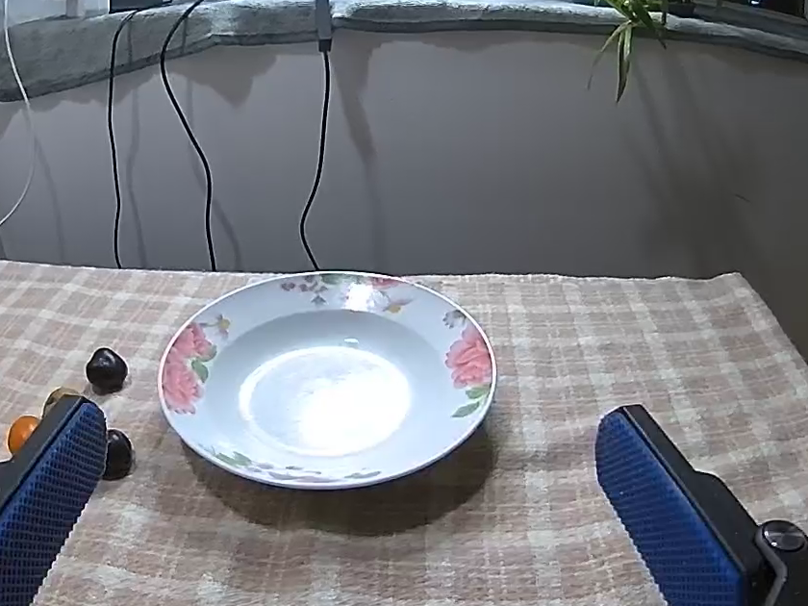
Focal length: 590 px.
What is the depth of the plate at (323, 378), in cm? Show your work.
True span ~ 17.7 cm
Opposite edges: (159, 380), (495, 380)
Span in pixels = 495 - 159 = 336 px
Distance = focal length * true span / span in pixels = 590 * 17.7 / 336 = 31.1 cm
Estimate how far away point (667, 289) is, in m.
0.418
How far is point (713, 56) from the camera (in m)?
0.508
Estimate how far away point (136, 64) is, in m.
0.573
